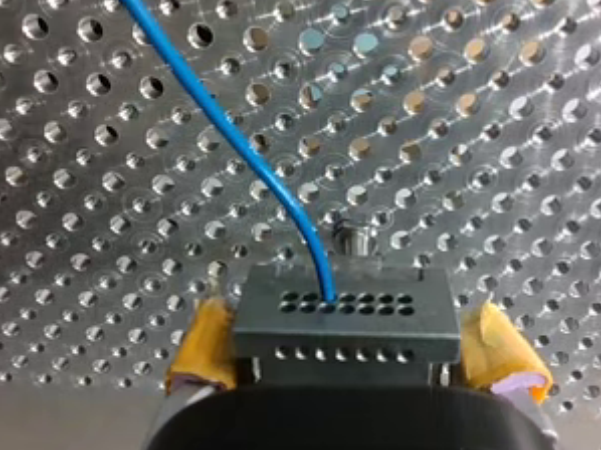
- camera-to-spot at x=47, y=424 distance: 331 mm.
- camera-to-dark grey connector @ x=346, y=332 distance: 111 mm.
- camera-to-spot at x=181, y=115 distance: 243 mm.
- camera-to-spot at x=141, y=191 distance: 259 mm.
- camera-to-spot at x=388, y=145 distance: 239 mm.
